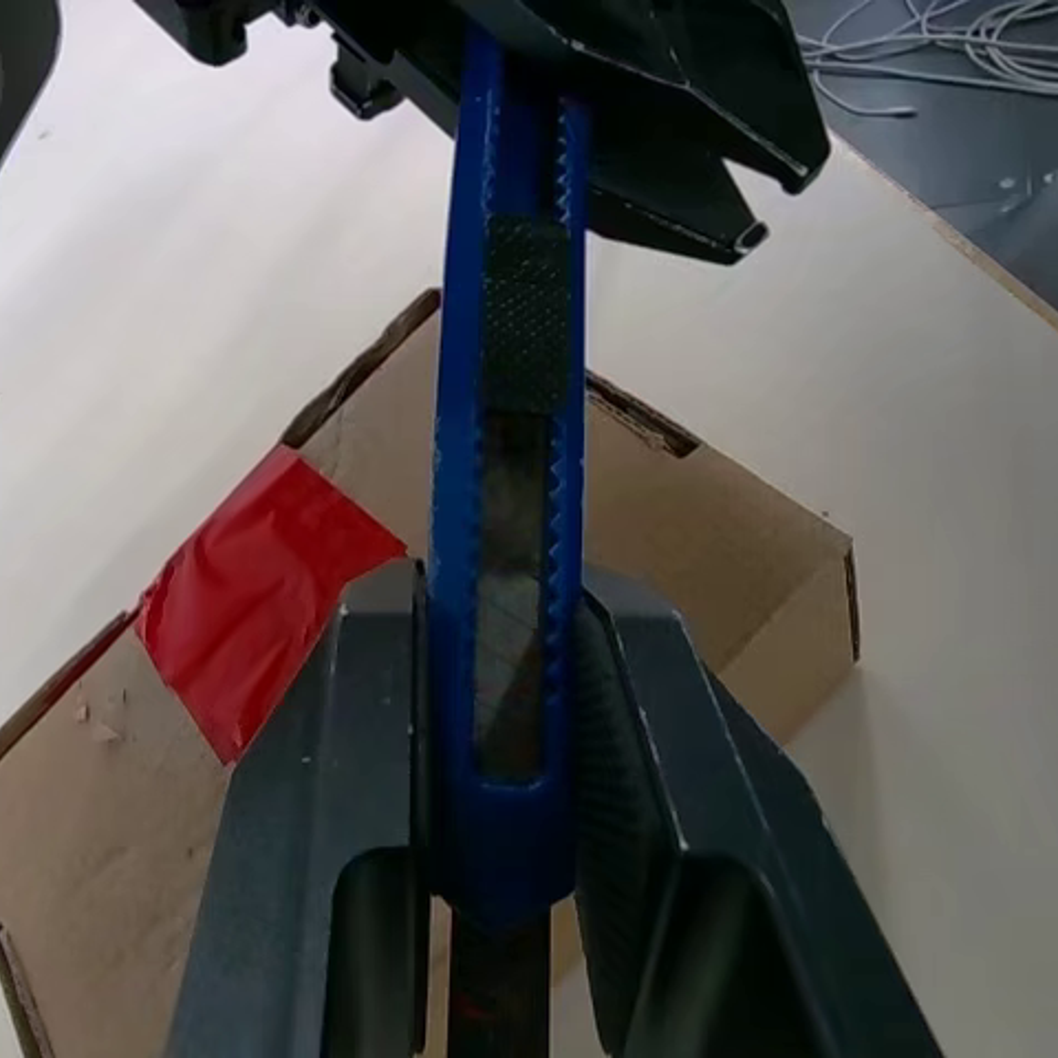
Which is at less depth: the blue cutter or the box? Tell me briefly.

The blue cutter is nearer.

